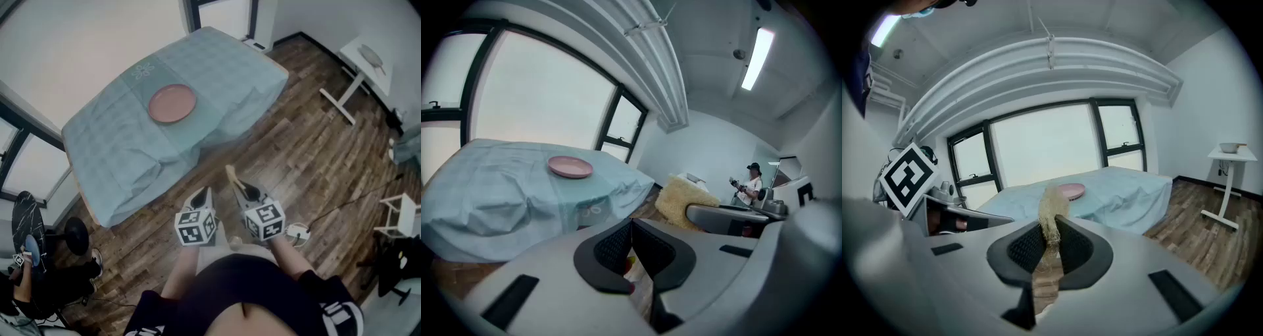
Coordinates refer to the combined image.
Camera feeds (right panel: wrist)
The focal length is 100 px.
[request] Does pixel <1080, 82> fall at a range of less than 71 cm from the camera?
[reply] no
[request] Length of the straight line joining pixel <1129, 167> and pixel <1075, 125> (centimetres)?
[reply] around 116.0 cm
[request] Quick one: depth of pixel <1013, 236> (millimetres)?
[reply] around 63 mm
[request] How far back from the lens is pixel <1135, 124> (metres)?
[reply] around 1.387 m
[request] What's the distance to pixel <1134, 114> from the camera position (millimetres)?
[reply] around 1348 mm
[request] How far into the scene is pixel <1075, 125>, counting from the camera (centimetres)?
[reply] around 142.4 cm
